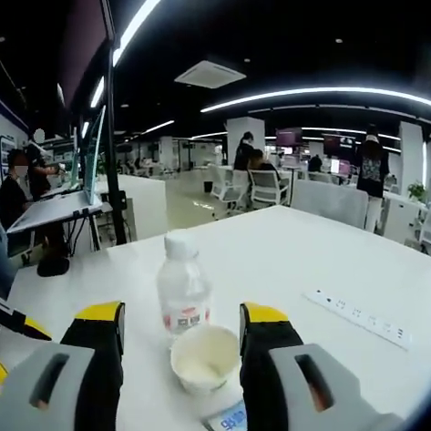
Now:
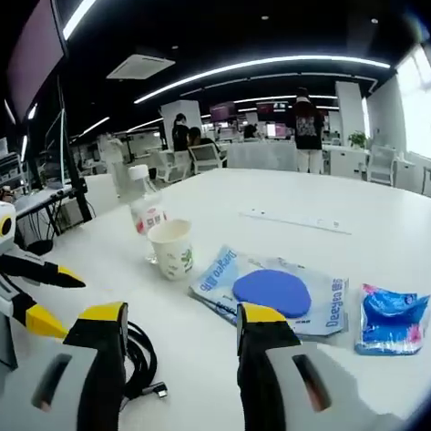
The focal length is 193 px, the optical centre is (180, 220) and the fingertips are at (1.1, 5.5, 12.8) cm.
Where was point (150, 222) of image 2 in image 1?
[183, 323]
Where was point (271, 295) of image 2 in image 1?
out of view
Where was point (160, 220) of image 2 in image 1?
[199, 320]
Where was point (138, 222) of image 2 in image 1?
[165, 315]
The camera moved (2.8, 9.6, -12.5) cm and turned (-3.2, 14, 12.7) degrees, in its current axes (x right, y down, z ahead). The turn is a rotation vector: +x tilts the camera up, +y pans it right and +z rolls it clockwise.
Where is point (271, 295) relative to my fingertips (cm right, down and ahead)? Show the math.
In image 1: out of view, so can't triangulate
Estimated depth: about 21.6 cm
Right of the camera: about 11.7 cm
Down from the camera: about 9.7 cm
From the fingertips = (right, down, depth) - fingertips = (11.7, 9.7, 21.6) - (1.1, 5.5, 12.8) = (10.6, 4.2, 8.8) cm
Would the fingertips close on that exact spot? no
